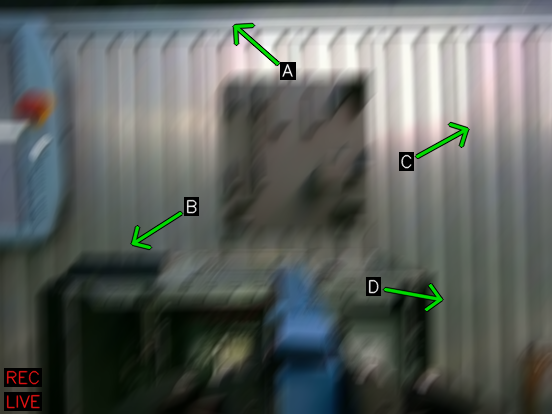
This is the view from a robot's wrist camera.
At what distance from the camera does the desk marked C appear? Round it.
19 in.
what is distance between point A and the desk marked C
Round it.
14 in.
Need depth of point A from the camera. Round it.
19 in.
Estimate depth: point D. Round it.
19 in.
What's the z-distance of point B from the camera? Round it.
19 in.
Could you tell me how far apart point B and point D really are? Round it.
17 in.
